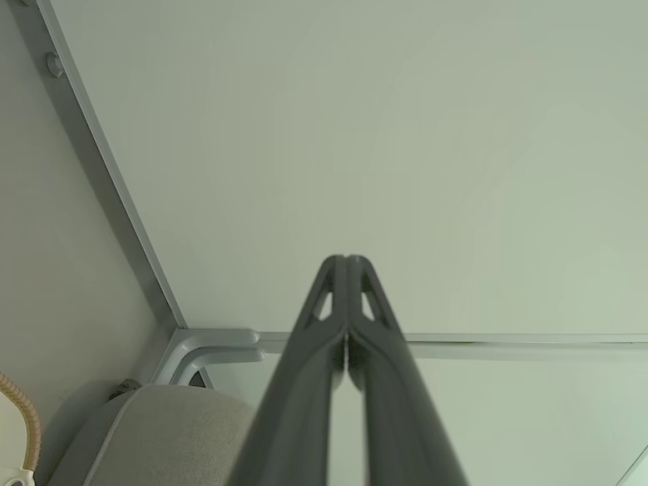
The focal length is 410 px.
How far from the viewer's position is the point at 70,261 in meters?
0.713

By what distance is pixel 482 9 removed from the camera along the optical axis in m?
0.531

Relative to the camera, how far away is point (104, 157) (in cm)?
70.4

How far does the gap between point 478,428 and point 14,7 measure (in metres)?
1.228

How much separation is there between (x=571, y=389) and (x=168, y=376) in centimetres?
90.6

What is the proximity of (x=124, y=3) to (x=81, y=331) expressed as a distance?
53.5 centimetres

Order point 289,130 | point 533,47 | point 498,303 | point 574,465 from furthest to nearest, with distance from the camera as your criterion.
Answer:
point 574,465, point 498,303, point 289,130, point 533,47

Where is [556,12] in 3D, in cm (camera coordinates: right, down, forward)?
(29.9, -29.7, 51.7)

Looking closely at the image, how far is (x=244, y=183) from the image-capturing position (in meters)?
0.701

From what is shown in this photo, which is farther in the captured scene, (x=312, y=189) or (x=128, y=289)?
(x=128, y=289)

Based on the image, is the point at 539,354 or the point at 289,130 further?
the point at 539,354

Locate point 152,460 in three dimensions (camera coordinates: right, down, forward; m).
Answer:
(-0.266, 0.338, 0.600)

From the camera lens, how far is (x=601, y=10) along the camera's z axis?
19.90 inches

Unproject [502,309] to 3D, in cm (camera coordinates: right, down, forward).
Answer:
(36.0, 13.2, 78.6)

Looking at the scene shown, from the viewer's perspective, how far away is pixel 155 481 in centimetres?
57.0

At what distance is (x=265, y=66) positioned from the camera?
1.969 ft

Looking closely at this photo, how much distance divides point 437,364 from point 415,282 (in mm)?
216

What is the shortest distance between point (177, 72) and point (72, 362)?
517 millimetres

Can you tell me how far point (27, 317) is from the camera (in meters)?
0.608

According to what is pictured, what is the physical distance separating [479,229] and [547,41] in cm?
29.6

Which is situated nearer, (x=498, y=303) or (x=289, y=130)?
(x=289, y=130)

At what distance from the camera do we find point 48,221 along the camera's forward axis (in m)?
0.672

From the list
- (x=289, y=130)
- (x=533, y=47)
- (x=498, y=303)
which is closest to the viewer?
(x=533, y=47)
